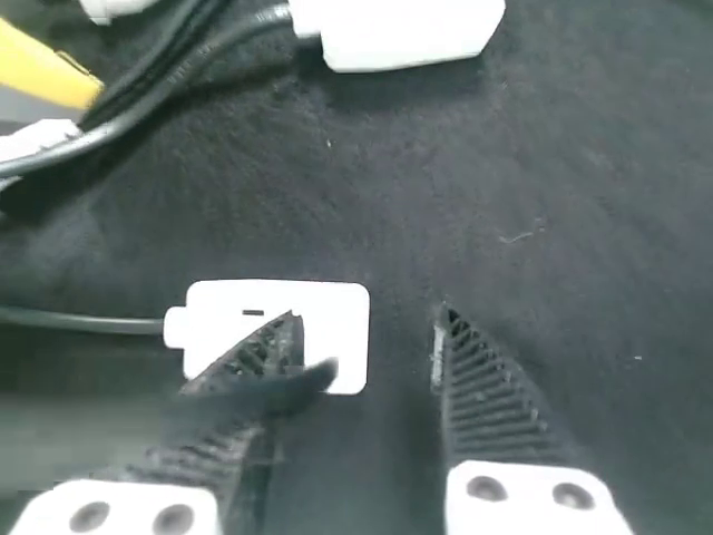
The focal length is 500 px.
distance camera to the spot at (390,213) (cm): 15.1
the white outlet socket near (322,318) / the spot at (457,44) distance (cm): 8.6
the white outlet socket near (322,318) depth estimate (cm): 14.1
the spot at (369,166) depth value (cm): 15.2
